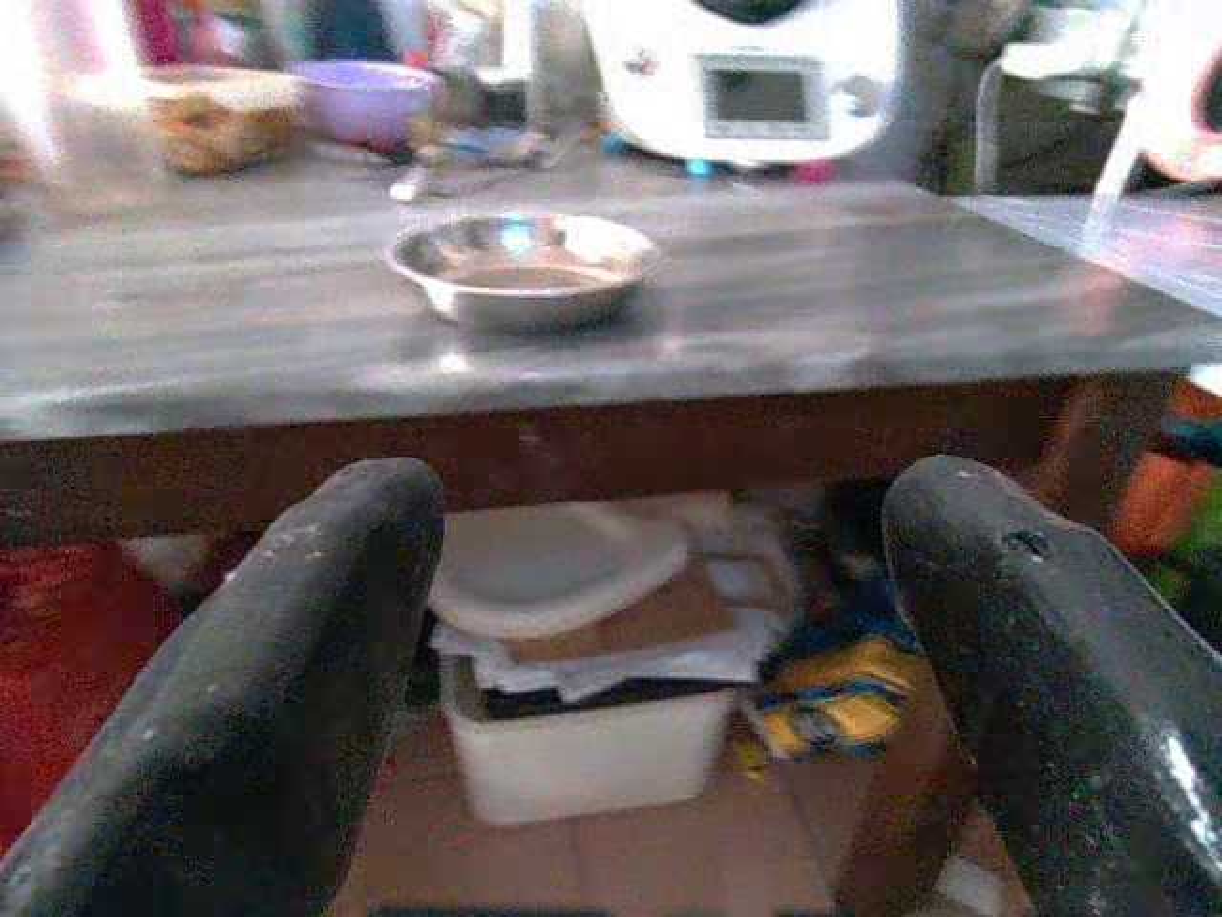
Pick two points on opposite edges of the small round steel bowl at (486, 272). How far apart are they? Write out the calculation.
Actual span ≈ 12.3 cm
Edges: (396, 272), (644, 272)
Span in pixels = 644 − 396 = 248 px
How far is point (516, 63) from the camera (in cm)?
80.1
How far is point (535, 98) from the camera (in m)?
0.802
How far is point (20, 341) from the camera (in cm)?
33.8
